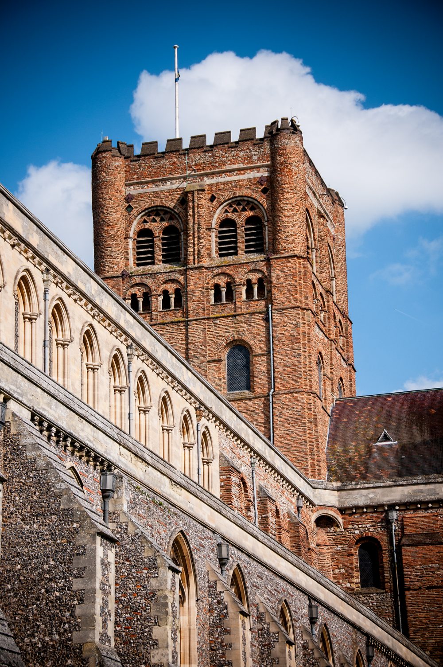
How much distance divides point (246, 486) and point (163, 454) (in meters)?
6.69

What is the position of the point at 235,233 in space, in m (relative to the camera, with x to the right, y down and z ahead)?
(0.64, -4.61, 57.03)

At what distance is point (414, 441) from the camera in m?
55.3

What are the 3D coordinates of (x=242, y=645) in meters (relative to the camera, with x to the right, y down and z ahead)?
(0.49, 7.17, 28.53)

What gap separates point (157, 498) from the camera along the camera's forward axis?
26.7m

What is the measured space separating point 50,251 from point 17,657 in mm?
14189

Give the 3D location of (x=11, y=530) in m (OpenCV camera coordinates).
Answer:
(-3.61, 3.38, 21.31)

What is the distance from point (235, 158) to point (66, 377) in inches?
1078

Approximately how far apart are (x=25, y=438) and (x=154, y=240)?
36.3m

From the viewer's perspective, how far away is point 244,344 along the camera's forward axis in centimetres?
5481

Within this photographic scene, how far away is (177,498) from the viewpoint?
93.2 feet

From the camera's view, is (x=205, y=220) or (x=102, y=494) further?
(x=205, y=220)

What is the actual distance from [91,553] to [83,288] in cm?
1361

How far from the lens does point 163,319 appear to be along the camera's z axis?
55906 mm

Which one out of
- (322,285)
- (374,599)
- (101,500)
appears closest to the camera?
(101,500)

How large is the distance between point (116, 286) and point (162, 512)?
1194 inches

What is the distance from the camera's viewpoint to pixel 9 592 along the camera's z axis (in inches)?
824

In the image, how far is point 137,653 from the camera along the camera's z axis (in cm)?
2305

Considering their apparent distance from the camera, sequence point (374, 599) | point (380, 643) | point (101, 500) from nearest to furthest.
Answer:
1. point (101, 500)
2. point (380, 643)
3. point (374, 599)

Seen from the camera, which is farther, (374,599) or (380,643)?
(374,599)

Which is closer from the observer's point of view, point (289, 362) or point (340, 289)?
point (289, 362)

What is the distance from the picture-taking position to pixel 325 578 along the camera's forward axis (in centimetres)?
3906

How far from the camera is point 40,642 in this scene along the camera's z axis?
20.4 metres
